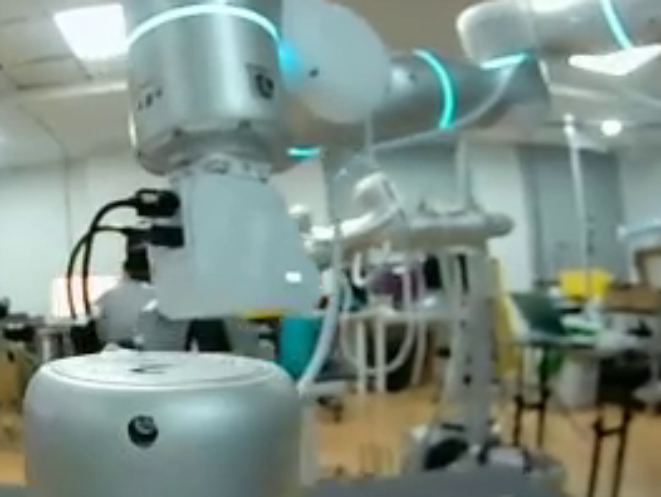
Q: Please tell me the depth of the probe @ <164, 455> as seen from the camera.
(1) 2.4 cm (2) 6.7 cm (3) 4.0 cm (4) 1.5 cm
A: 2
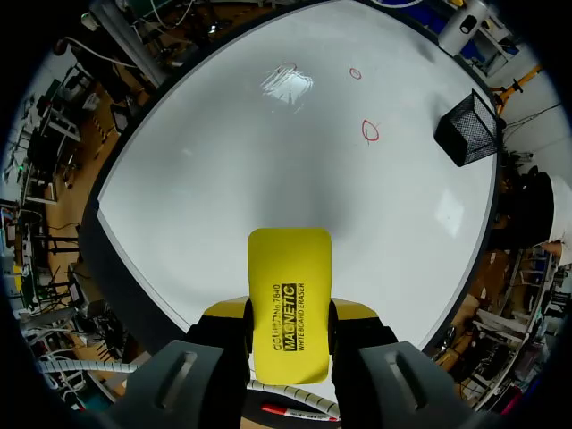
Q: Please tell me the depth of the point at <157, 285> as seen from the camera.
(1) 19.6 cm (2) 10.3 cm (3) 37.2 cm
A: 1
